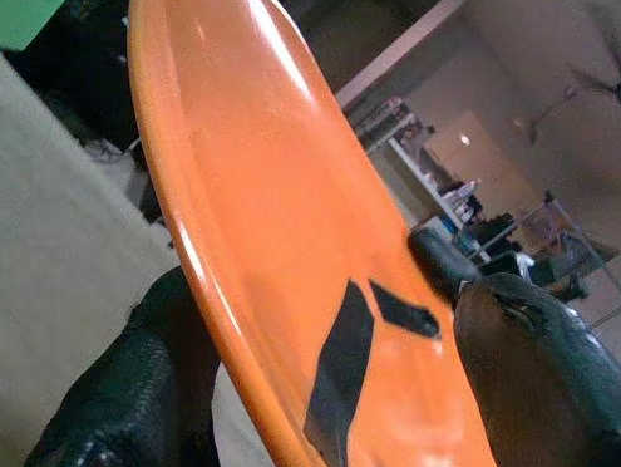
Q1. The point at [33, 198] or the point at [223, 108]: which one is farther away from the camera?
A1. point at [33, 198]

Q2. Range to the point at [419, 456] in centimetres? Digits only.
A2. 13.6

Q3. Depth estimate for the point at [227, 118], please. [centimetres] Digits only.
A3. 13.7

Q4. What's the distance to the point at [62, 197] from the camera position in centimetres? Digits only.
A4. 29.9

